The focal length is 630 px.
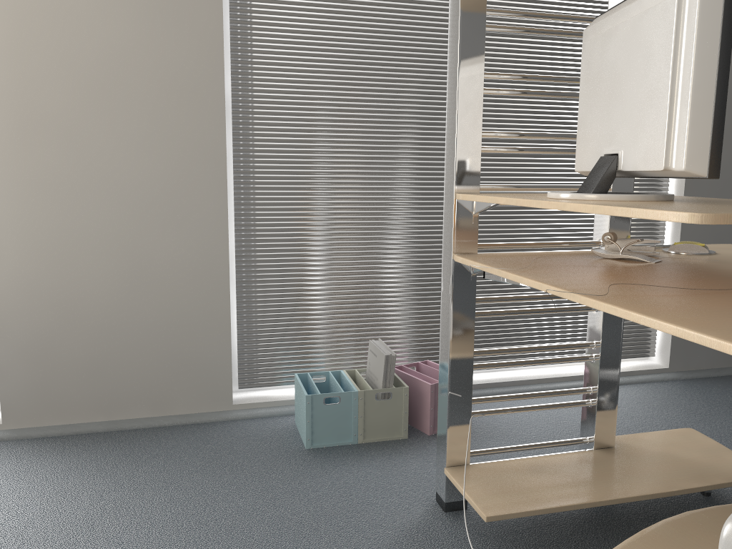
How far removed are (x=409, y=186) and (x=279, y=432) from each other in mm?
1088

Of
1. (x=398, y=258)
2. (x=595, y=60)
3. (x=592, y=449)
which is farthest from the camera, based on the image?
(x=398, y=258)

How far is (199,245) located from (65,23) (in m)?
0.85

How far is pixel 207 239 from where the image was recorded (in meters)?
2.33

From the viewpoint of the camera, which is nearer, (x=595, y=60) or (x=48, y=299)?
(x=595, y=60)

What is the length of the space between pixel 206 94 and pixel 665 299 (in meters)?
1.73

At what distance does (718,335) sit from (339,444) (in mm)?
1572

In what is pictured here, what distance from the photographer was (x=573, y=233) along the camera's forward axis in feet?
9.20

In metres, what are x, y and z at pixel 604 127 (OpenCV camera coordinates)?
(0.50, -0.31, 1.34)

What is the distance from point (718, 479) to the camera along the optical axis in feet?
5.57

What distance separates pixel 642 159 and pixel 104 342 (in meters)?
1.89

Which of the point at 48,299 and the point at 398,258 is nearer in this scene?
the point at 48,299

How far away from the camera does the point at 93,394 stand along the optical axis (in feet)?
7.56

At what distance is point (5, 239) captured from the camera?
84.7 inches

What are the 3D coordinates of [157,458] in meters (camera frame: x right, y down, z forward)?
(-0.69, 0.61, 2.10)

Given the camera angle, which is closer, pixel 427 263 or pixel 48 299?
pixel 48 299

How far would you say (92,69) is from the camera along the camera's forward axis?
84.4 inches

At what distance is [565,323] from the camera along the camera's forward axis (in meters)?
2.86

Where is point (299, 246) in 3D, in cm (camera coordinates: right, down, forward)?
(-26, -11, 249)

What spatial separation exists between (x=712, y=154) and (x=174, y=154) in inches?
69.0

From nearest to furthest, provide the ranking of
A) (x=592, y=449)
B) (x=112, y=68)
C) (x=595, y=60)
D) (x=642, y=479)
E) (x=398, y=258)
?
(x=595, y=60) < (x=642, y=479) < (x=592, y=449) < (x=112, y=68) < (x=398, y=258)

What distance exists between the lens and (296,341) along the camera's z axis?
2.54m

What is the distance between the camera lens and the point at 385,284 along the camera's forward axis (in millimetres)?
2605
